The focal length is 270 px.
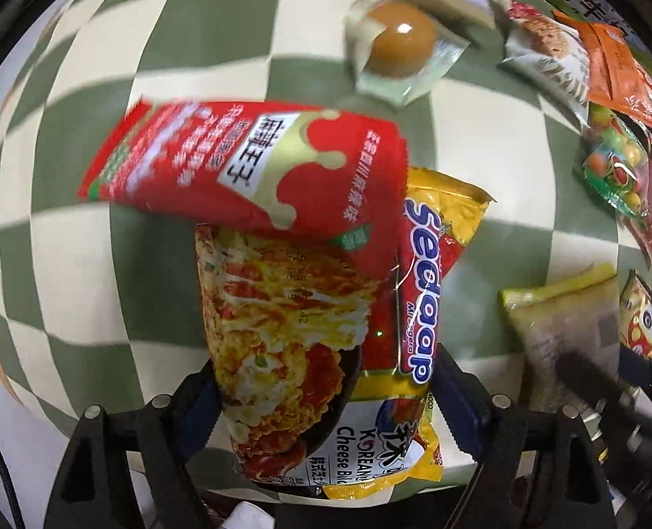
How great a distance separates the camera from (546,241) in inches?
6.31

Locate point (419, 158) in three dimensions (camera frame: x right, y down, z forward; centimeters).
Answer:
(6.0, -6.9, 15.7)

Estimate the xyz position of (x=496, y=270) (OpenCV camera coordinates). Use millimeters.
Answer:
(118, 4, 160)

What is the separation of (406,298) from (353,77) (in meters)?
0.149

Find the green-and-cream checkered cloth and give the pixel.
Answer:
(86, 105)

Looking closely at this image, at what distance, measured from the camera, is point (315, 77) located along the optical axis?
0.146 m

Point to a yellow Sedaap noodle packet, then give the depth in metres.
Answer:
(309, 368), 0.085 metres

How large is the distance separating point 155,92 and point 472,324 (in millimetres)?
288

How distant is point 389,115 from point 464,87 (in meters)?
0.072

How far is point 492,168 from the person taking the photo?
0.159 m

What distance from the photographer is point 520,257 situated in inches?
6.32

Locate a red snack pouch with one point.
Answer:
(248,167)

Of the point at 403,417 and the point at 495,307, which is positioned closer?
the point at 403,417

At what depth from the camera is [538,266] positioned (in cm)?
16.1

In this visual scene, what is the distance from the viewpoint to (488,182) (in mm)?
159

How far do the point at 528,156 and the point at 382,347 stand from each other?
195 mm

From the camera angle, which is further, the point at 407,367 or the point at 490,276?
the point at 490,276

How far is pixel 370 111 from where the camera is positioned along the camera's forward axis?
5.94 inches

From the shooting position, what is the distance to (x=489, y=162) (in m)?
0.159
